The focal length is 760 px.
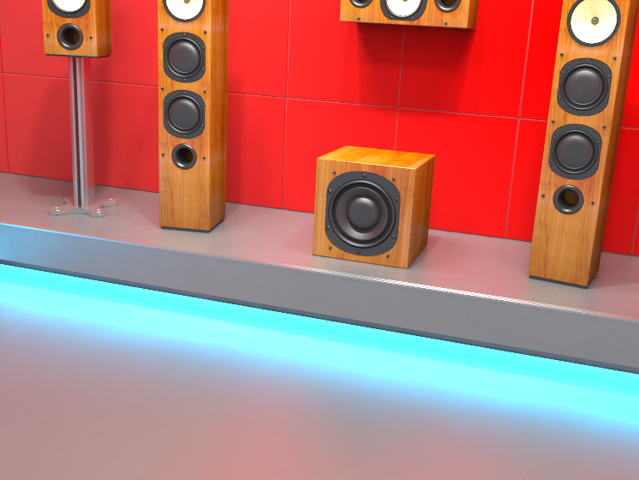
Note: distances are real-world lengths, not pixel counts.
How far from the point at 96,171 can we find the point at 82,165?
0.59 m

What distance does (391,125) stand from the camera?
126 inches

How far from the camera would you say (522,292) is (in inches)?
98.0

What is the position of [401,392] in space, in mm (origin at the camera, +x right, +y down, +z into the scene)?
(250, 463, 2306)

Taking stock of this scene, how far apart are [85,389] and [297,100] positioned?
161 cm

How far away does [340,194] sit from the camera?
2.70 meters

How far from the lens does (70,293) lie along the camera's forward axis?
300cm

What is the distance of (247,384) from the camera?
7.58 feet

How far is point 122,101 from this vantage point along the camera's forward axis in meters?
3.60

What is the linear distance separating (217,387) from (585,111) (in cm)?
145

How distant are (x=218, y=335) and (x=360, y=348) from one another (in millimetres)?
495

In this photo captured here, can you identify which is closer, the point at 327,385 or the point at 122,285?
the point at 327,385

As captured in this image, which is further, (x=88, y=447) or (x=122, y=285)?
(x=122, y=285)

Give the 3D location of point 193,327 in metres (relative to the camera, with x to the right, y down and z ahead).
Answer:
(-0.45, 0.31, 2.73)

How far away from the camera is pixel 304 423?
210 cm

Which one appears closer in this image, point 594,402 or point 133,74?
point 594,402

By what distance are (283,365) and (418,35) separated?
1.47 m

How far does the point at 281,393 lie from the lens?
227 centimetres

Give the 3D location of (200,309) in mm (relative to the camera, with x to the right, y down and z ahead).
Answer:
(-452, 265, 2891)

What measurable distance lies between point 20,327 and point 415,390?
138cm

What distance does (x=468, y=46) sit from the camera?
9.90 feet

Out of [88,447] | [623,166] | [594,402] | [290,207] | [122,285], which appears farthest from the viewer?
[290,207]

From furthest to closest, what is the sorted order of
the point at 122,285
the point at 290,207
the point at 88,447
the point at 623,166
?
the point at 290,207 > the point at 122,285 > the point at 623,166 > the point at 88,447
